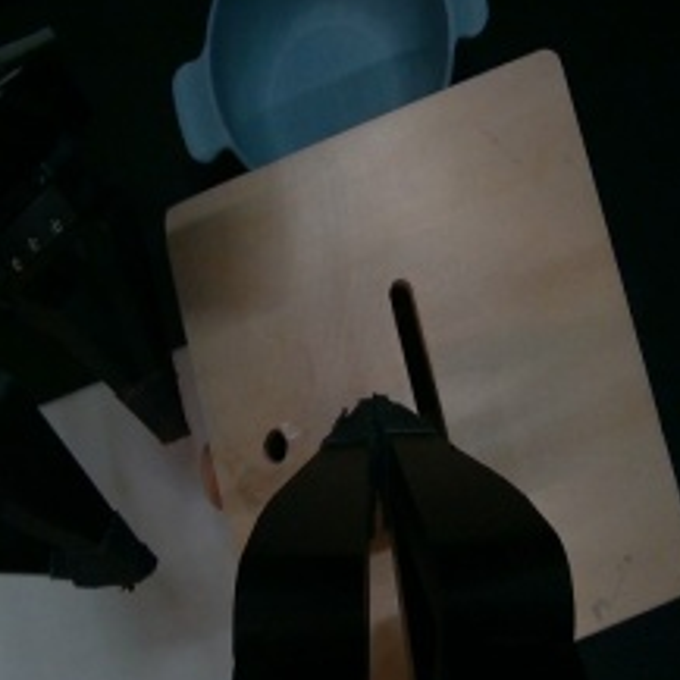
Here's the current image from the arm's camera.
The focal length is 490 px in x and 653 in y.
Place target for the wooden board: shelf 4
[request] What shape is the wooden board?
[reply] The board is roughly rectangular with rounded corners.
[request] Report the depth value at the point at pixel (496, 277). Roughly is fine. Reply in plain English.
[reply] 0.18 meters, roughly.
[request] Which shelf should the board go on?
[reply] The board should go on shelf 4.
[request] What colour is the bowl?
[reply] The bowl is blue.
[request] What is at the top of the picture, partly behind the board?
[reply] It is a bowl with side handles.
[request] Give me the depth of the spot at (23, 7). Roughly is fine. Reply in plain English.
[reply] Close to 0.31 meters.
